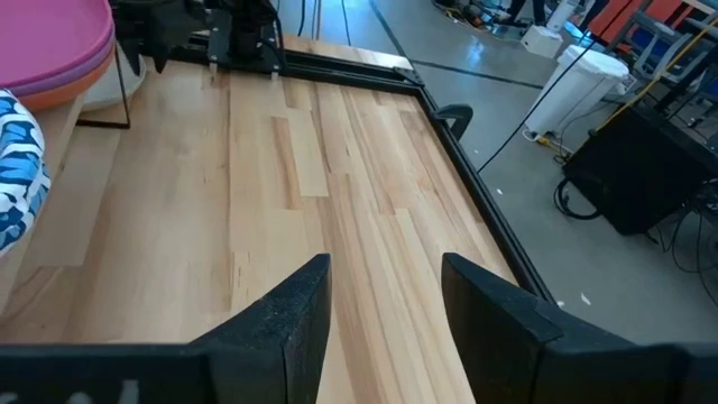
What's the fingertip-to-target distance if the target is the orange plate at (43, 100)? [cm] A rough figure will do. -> about 29 cm
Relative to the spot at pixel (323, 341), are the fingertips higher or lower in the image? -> higher
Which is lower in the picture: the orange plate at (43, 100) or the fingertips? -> the fingertips
